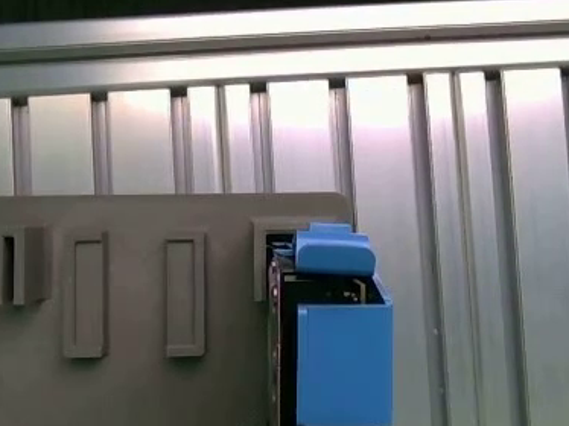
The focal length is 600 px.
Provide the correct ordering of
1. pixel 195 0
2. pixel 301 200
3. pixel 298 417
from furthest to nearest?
pixel 195 0 > pixel 301 200 > pixel 298 417

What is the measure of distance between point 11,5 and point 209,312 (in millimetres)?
998

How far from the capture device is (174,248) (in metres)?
0.280

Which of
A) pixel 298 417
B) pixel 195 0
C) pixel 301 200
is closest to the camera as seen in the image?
pixel 298 417

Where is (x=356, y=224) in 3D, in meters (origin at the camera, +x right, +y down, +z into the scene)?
(0.036, 0.005, 0.299)

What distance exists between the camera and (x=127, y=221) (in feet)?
0.936

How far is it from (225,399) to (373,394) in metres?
0.177

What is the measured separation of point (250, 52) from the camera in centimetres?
29.7

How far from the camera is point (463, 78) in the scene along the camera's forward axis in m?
0.301

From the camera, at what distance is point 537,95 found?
0.994 ft

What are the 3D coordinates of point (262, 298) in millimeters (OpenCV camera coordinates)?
(-10, 40, 282)

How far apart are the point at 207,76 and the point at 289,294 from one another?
18.9cm

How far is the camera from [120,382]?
0.285 metres

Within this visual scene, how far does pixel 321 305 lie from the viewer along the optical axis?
13.2cm

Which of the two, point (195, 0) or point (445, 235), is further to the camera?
point (195, 0)

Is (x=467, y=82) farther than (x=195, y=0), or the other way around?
(x=195, y=0)

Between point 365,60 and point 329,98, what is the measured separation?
1.03 inches

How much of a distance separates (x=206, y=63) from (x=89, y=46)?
58 mm

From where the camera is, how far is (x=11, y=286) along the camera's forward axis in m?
0.271

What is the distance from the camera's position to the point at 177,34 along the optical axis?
29.5 centimetres

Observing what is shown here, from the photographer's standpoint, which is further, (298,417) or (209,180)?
(209,180)

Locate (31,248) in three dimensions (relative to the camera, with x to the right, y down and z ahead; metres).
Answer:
(-0.114, 0.016, 0.270)

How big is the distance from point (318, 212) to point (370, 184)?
0.032m
